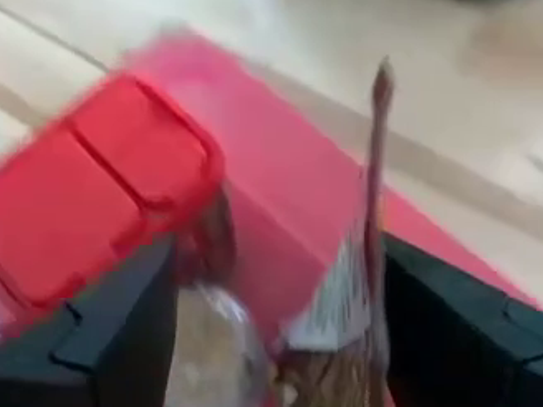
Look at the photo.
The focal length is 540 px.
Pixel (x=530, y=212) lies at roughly 224 mm from the camera.
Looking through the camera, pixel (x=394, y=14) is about 265 mm away.
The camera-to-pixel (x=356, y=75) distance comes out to 251 mm.
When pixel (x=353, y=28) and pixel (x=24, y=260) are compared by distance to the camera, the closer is pixel (x=24, y=260).
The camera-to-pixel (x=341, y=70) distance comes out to 252 mm.
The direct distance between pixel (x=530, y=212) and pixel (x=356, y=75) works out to 93 mm.
